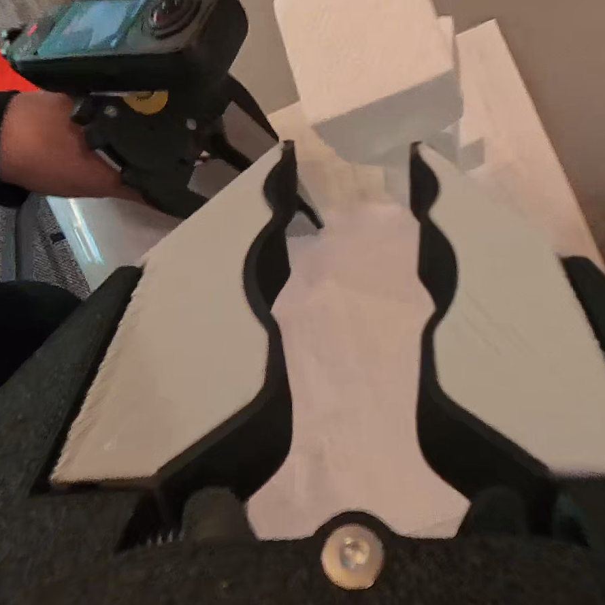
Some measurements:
Input: What's the camera depth reading for the surface at (164, 528)?
(A) 0.072 m
(B) 0.137 m
(C) 0.038 m
Output: A
Input: How far is the surface at (382, 255) away from the surface at (246, 473)?
(A) 0.471 m
(B) 0.285 m
Output: B
Input: Tell me how far it is between the surface at (208, 491) and the surface at (93, 415).
Output: 0.019 m.
Input: From this vantage point, how far off is the surface at (382, 255)?
(A) 0.106 m
(B) 0.351 m
(C) 0.193 m
Output: B
Input: From this vantage point, how far off is the surface at (246, 473)?
(A) 0.145 m
(B) 0.078 m
(C) 0.270 m
Output: B
Input: Quick one: depth of the surface at (208, 491)?
(A) 0.038 m
(B) 0.204 m
(C) 0.116 m
(D) 0.066 m
Output: D
